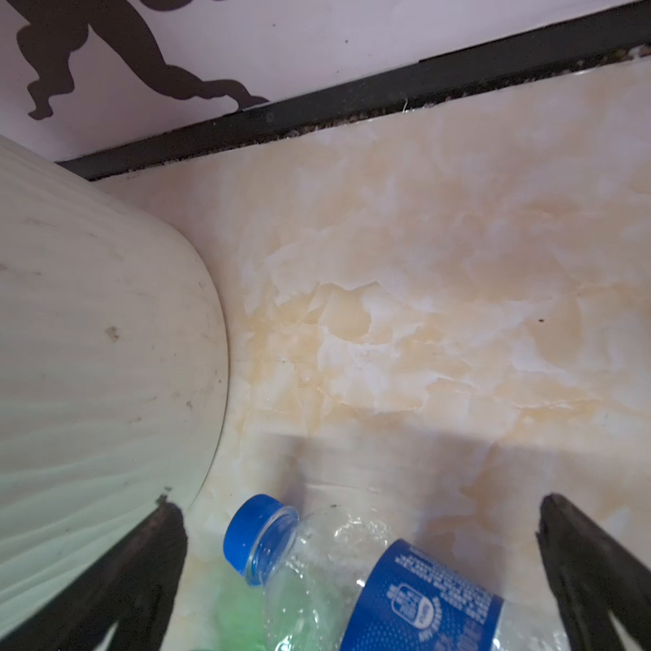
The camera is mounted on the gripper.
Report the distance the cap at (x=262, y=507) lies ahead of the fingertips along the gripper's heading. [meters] 0.050 m
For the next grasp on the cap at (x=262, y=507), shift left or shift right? left
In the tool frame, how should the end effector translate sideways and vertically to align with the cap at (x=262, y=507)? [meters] 0.043 m left; 0.063 m down
